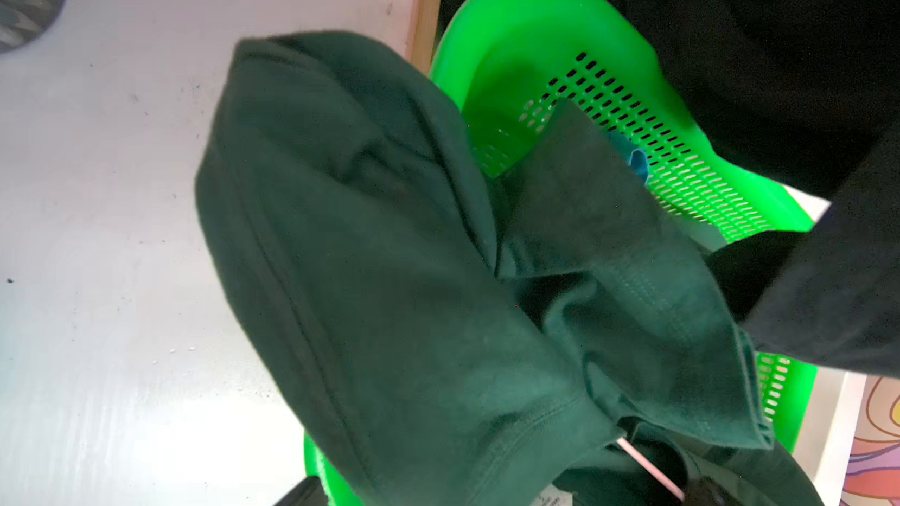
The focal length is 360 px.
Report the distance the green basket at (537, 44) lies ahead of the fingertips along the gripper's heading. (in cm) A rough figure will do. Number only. 16
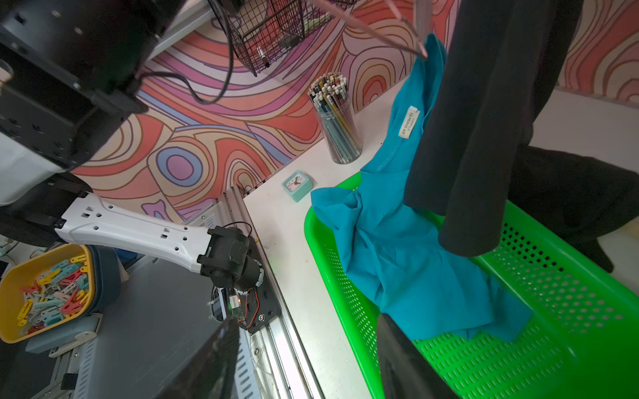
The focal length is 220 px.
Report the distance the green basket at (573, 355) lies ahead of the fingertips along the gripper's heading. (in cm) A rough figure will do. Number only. 10
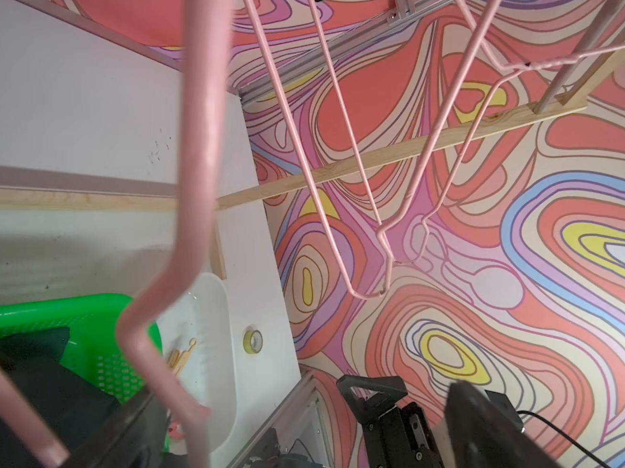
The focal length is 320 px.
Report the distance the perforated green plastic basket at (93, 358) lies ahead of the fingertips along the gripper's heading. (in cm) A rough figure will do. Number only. 22
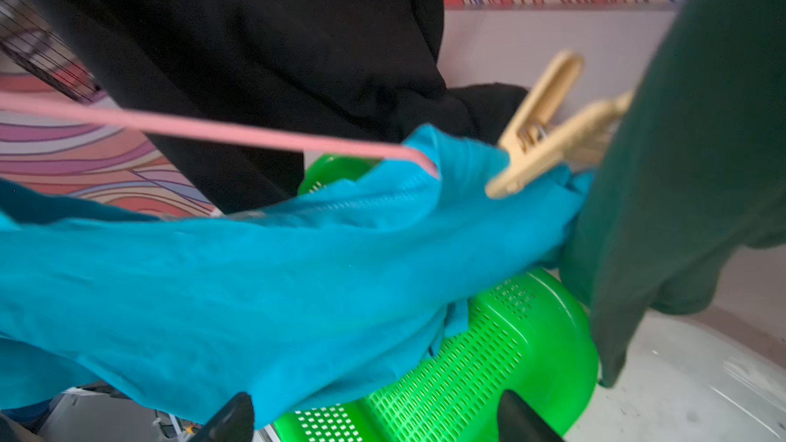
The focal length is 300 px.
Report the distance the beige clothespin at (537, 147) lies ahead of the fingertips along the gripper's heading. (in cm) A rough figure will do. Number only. 7
